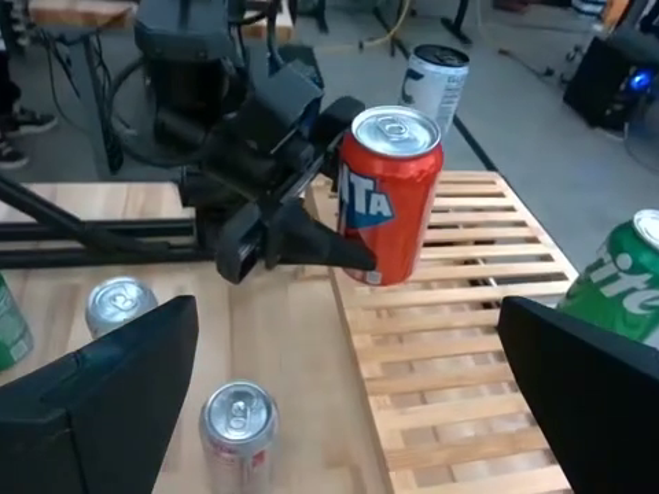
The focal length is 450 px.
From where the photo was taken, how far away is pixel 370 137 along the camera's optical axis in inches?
10.85

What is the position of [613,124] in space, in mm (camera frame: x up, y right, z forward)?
(867, 1996, 3161)

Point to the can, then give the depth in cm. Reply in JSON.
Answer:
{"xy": [390, 185], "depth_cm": 27.3}

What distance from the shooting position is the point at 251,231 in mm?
292

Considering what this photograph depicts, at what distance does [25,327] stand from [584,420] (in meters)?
0.553

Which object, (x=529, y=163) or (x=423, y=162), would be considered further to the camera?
(x=529, y=163)

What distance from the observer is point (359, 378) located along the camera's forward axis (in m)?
0.347

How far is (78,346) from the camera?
0.506m

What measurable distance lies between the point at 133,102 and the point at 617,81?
9.928 ft

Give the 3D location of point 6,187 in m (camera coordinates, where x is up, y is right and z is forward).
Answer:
(0.068, -0.369, 0.497)

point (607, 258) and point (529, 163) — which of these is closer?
point (607, 258)

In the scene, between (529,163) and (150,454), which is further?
(529,163)

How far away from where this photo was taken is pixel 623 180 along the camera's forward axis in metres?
2.666

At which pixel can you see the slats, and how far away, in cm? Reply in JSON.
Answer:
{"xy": [459, 330], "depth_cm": 38.9}

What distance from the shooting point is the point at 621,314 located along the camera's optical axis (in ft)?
1.080

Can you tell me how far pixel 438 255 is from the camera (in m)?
0.449

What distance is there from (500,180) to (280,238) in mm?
373

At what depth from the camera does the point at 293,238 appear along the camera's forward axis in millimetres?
312

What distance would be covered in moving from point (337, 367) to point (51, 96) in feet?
8.974
